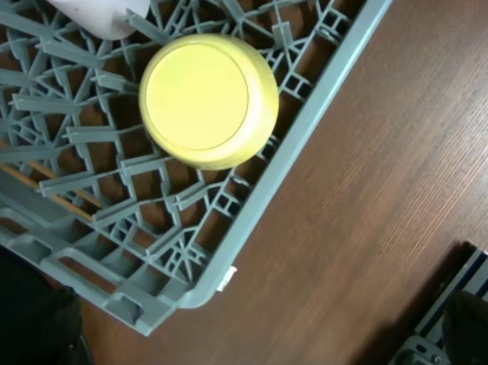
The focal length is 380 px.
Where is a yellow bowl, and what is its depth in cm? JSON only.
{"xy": [209, 100], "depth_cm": 29.5}
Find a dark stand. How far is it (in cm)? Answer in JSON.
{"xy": [476, 310], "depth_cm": 8.1}
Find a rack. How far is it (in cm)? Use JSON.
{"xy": [122, 251], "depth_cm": 39.6}
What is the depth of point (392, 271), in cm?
38.7
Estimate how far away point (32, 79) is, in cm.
38.8
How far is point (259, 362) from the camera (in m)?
0.415
